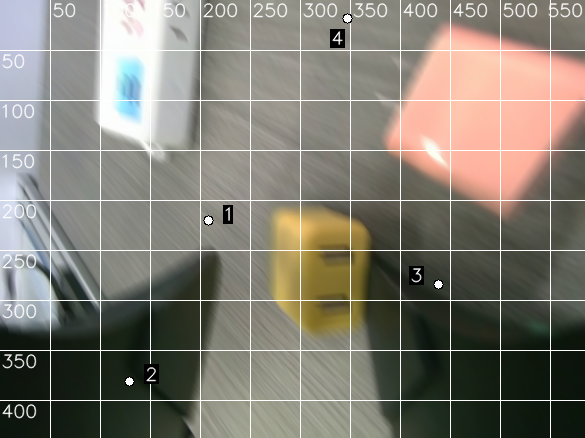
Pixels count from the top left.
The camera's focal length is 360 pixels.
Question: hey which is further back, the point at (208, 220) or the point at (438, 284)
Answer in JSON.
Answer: {"answer": "point at (208, 220)"}

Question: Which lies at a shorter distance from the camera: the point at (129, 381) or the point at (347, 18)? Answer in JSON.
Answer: {"answer": "point at (129, 381)"}

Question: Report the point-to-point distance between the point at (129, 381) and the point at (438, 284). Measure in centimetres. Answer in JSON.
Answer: {"answer_cm": 10.7}

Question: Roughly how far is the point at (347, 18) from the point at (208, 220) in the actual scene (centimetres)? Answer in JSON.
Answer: {"answer_cm": 13.9}

